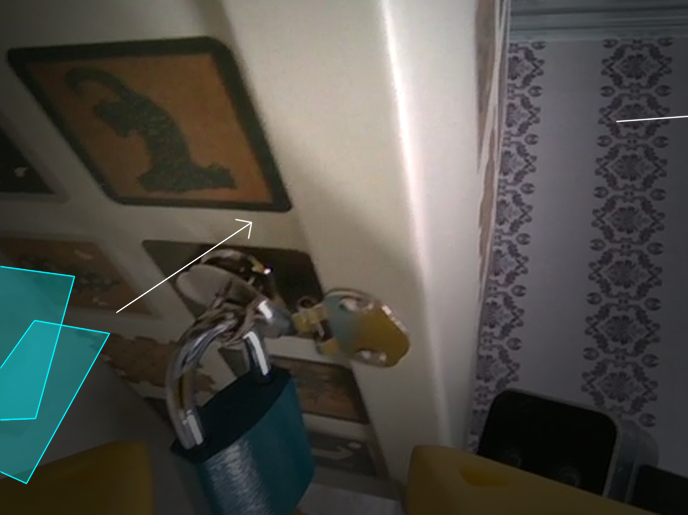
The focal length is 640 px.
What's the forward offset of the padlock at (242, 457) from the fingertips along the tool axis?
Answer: 0.3 inches
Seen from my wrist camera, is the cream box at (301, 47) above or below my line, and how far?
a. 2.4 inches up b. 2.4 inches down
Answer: a
